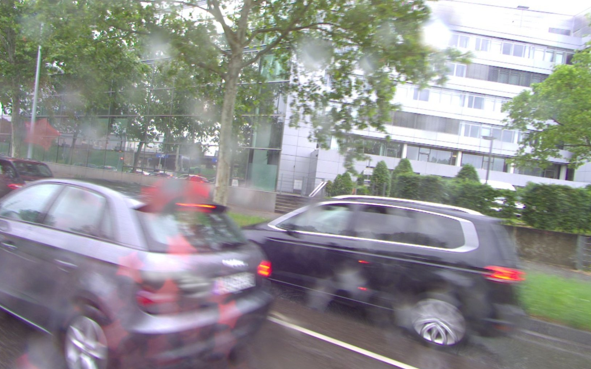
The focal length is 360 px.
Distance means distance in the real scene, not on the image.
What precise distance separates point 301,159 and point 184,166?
72.7 ft

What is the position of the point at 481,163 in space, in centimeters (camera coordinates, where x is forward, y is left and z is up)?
(4929, -2514, 277)

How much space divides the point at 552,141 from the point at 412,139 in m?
21.7

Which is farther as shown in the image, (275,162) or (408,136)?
(408,136)

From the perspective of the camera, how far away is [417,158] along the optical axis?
48.6 meters

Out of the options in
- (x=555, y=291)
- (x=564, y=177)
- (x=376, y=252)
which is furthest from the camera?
(x=564, y=177)

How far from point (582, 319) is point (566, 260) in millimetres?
10728

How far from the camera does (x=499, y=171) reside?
41.5 metres

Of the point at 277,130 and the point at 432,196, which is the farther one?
the point at 277,130

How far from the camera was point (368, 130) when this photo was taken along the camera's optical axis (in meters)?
10.8

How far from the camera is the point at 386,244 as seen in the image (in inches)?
178

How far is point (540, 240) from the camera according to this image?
14622 mm

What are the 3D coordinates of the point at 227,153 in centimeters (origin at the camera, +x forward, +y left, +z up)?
(1150, 219, 97)

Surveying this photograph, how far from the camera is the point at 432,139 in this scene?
47.0 metres

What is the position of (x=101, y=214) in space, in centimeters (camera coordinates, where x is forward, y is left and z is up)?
(268, 148, -22)

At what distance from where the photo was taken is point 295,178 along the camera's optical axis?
148 feet

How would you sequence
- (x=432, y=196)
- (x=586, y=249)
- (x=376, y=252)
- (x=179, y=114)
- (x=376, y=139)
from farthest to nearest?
1. (x=376, y=139)
2. (x=179, y=114)
3. (x=432, y=196)
4. (x=586, y=249)
5. (x=376, y=252)

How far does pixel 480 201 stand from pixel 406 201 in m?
3.18

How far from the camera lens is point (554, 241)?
14.4 metres

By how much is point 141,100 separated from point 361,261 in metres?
37.2

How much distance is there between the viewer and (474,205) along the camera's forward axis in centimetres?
1654

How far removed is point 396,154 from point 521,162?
68.8 ft

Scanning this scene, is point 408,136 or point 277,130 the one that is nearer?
point 277,130
